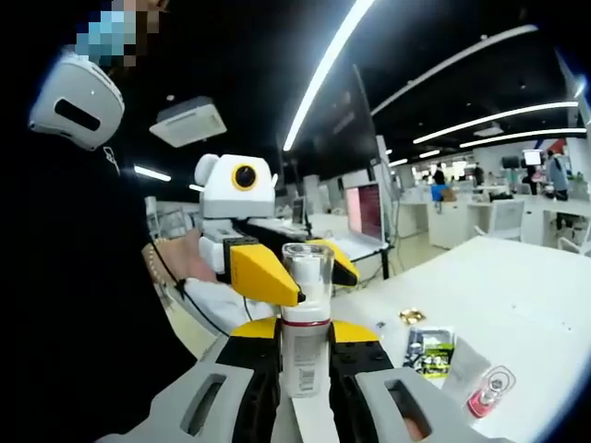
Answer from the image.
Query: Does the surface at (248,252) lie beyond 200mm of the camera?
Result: No.
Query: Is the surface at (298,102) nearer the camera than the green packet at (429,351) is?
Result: No.
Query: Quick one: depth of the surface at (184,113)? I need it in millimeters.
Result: Depth: 1655mm.
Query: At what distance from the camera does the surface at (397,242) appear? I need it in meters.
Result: Around 3.432m.
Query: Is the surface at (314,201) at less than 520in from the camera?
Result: Yes.
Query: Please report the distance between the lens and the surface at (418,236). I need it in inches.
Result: Around 134.5in.
